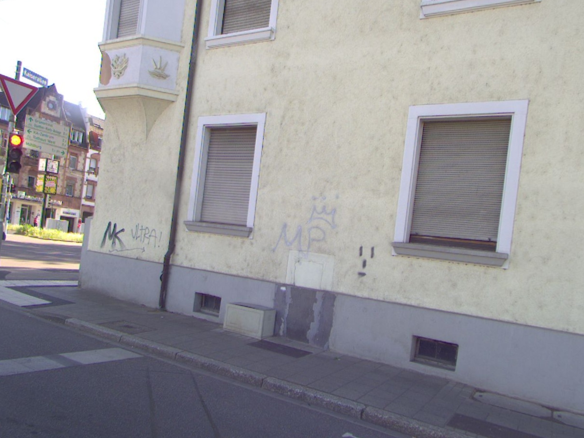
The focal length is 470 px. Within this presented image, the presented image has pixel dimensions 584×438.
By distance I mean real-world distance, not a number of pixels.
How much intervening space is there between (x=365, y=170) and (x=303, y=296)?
2096 mm

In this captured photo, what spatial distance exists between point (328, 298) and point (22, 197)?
59707 millimetres

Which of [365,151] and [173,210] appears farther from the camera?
[173,210]

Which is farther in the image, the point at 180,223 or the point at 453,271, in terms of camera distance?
the point at 180,223

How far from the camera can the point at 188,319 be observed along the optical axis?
8355 mm

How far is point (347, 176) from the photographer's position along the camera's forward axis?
7329mm

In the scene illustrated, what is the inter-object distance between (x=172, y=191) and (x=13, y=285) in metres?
4.21

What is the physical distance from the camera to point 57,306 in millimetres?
8323

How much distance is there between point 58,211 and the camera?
6241 centimetres

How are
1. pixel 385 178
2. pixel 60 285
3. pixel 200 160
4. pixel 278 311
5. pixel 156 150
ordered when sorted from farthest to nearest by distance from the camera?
pixel 60 285 > pixel 156 150 > pixel 200 160 > pixel 278 311 > pixel 385 178

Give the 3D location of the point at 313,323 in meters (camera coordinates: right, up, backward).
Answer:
(0.34, -1.56, -7.26)

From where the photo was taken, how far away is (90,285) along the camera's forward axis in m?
10.0

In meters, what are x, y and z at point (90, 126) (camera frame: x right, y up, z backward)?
(-29.20, 12.92, -68.91)

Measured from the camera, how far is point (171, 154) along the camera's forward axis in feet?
30.5

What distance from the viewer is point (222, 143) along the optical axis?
8899 millimetres

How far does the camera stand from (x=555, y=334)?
18.7 ft

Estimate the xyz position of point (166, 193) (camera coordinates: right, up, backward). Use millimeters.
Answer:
(-2464, 469, -9279)

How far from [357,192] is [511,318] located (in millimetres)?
2708

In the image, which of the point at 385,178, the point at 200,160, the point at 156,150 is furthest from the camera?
the point at 156,150

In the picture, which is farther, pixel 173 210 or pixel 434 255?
pixel 173 210

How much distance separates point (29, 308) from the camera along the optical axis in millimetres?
8008

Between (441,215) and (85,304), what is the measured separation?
6499 mm

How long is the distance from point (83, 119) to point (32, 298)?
6671cm
